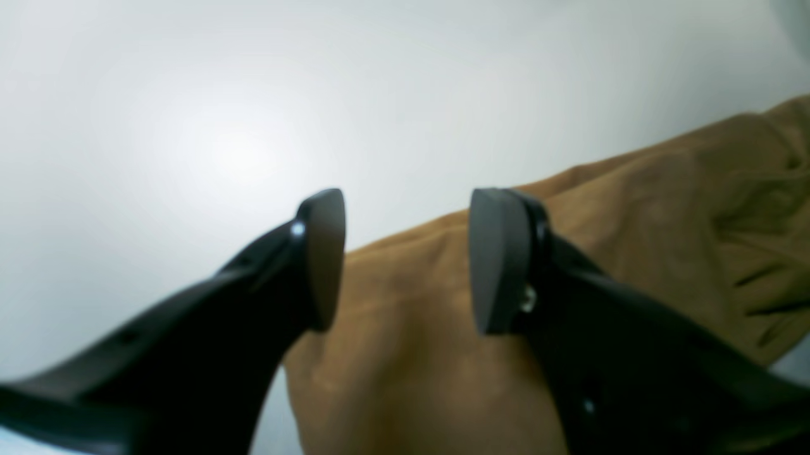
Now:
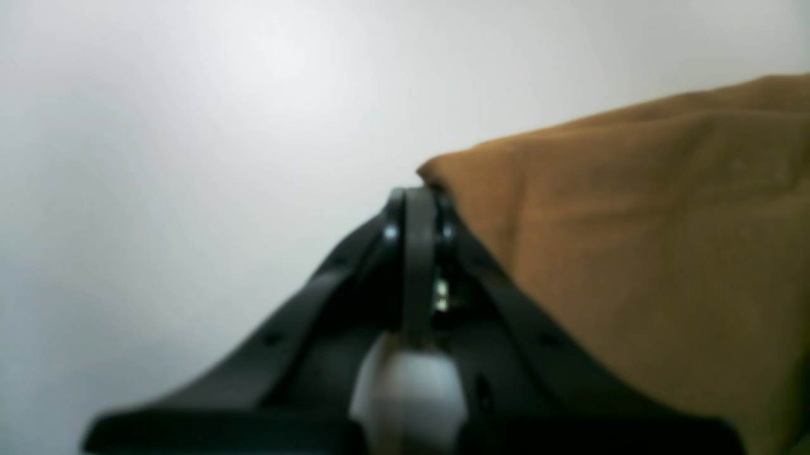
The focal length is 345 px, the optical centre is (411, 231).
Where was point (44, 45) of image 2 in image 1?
[92, 302]
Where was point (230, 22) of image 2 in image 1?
[195, 263]
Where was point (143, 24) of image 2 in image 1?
[147, 276]
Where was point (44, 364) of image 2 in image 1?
out of view
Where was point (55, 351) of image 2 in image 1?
out of view
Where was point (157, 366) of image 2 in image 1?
out of view
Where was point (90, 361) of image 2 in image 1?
out of view
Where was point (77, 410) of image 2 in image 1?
out of view
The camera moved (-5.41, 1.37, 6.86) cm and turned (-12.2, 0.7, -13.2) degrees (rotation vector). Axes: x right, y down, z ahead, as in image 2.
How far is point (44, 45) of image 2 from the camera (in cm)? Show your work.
In image 1: (92, 302)
Lens distortion: too large to triangulate
Estimated depth ≈ 8.9 cm
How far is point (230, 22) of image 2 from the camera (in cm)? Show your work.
In image 1: (195, 263)
Lens distortion: small
Corrected for the turn = (195, 263) rotated by (12.2, -0.7, 13.2) degrees = (192, 138)
Disparity in y = 138 - 22 = 116 px
Pixels from centre = 138 - 231 = -93 px
Depth = (focal length * move down - pixels from centre * move ahead) / disparity = (345 * 1.37 - (-93) * 6.86) / 116 = (472.65 - (-637.98)) / 116 = 1110.63 / 116 = 9.6 cm
